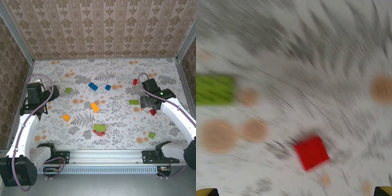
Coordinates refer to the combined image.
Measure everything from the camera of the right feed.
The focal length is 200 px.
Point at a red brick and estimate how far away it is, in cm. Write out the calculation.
Position in the image: (311, 152)
Edges: (299, 157), (324, 145)
Size in the image = √((324 − 299)² + (157 − 145)²) = 28 px
Actual size ≈ 3.2 cm
Distance from the camera = focal length × actual size ÷ size in the image = 200 × 3.2 ÷ 28 = 22.9 cm
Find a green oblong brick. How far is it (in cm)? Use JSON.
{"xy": [203, 89], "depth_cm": 21.0}
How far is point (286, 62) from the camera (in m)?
0.24
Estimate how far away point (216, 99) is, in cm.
21.3
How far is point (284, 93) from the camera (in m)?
0.24
